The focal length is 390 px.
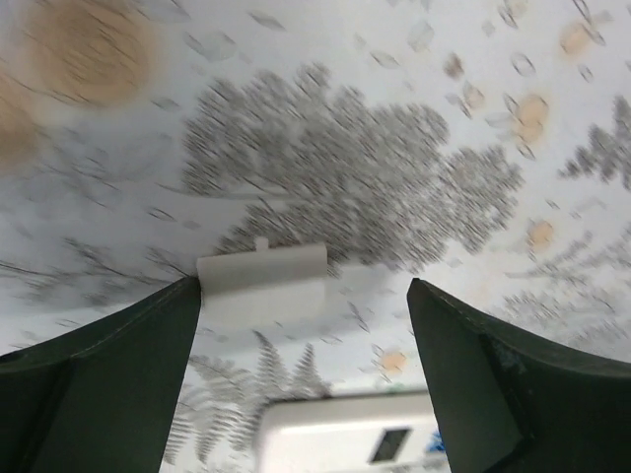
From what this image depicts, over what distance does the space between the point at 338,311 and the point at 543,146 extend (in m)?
0.105

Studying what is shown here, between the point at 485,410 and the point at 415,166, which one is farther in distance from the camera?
the point at 415,166

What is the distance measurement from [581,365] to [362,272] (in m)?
0.099

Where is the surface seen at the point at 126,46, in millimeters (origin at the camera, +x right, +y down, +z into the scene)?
(-48, -51, 101)

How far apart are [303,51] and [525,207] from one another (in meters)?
0.112

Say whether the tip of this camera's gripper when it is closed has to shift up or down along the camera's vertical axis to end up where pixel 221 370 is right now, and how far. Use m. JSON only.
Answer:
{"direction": "down", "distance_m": 0.043}

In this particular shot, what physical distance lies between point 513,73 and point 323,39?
0.214ft

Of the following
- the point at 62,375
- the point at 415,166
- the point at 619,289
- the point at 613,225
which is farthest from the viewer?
the point at 619,289

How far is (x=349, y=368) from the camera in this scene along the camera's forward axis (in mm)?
199

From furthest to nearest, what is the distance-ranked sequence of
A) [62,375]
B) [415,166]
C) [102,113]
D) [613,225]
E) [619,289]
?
[619,289] → [613,225] → [415,166] → [102,113] → [62,375]

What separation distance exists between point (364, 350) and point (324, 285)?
5.2 cm

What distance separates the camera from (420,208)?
150 mm

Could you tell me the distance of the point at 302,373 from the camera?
0.638ft

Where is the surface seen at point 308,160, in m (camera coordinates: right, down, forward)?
(0.000, -0.027, 0.130)

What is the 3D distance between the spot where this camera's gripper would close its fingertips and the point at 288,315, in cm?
2.6

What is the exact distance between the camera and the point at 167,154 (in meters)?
0.119

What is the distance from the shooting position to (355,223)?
14.8 centimetres

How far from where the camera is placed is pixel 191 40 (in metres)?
0.103

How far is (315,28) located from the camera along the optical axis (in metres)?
0.107

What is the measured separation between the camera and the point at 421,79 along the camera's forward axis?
0.398ft

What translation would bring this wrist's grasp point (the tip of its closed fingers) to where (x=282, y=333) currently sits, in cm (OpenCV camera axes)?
(-1.0, 2.4, 2.5)

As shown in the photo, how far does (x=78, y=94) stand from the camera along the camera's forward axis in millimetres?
105

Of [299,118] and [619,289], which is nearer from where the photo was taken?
[299,118]

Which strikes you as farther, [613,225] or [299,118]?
[613,225]

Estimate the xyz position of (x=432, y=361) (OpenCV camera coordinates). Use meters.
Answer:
(0.039, 0.038, 0.121)

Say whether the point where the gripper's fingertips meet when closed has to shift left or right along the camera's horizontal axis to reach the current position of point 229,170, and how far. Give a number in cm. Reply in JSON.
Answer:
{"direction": "left", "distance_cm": 2.4}

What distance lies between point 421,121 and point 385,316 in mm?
92
